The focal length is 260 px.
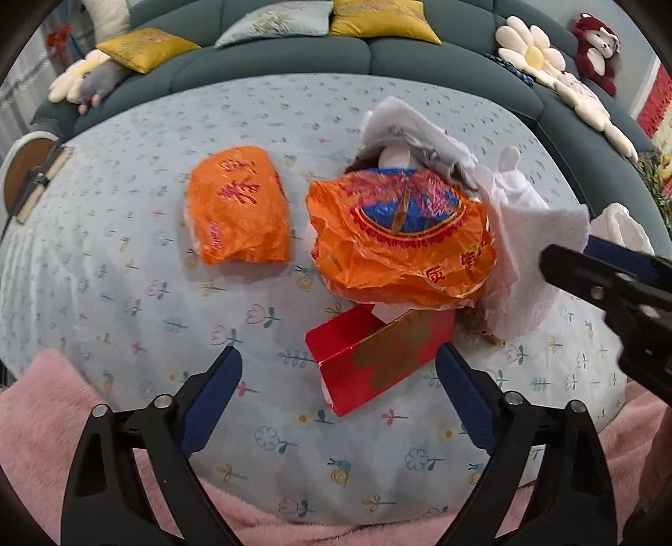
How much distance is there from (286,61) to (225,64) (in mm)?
212

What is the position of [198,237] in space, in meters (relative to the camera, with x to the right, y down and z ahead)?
(-0.105, -0.027, 0.175)

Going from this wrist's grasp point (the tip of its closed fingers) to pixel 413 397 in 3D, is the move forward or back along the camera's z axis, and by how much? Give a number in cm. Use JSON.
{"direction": "forward", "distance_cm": 1.9}

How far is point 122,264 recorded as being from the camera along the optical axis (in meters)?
0.187

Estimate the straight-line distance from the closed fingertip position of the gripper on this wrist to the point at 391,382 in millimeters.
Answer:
49

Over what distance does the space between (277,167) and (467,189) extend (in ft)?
0.588

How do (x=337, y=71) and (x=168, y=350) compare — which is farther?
(x=337, y=71)

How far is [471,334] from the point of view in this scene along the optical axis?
0.554ft

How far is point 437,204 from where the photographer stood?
0.440ft

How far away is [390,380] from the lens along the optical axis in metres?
0.144

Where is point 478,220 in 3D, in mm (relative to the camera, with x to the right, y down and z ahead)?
(78, -29, 126)

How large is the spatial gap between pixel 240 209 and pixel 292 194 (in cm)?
6.0

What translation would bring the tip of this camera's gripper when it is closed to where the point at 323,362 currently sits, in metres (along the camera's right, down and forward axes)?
(-0.006, 0.006, -0.017)

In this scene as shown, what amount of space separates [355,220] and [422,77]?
80.2 centimetres

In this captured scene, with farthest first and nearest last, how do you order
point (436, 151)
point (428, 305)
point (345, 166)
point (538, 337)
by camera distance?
point (345, 166) → point (538, 337) → point (436, 151) → point (428, 305)

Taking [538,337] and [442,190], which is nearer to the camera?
[442,190]

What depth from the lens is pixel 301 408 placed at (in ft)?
0.479

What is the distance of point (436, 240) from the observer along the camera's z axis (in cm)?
12.8

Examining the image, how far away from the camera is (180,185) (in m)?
0.231

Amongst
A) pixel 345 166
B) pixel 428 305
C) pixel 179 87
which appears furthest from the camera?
pixel 179 87

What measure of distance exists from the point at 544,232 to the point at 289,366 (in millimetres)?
169

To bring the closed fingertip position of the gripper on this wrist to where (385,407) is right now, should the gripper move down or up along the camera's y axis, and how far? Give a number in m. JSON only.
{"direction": "down", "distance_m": 0.051}

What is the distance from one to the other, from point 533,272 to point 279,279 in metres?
0.165

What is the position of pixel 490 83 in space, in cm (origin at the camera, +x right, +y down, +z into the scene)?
(53.3, -65.8, 59.7)

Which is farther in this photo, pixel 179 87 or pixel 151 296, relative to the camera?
pixel 179 87

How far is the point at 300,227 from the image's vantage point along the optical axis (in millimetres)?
207

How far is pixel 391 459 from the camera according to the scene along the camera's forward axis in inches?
5.15
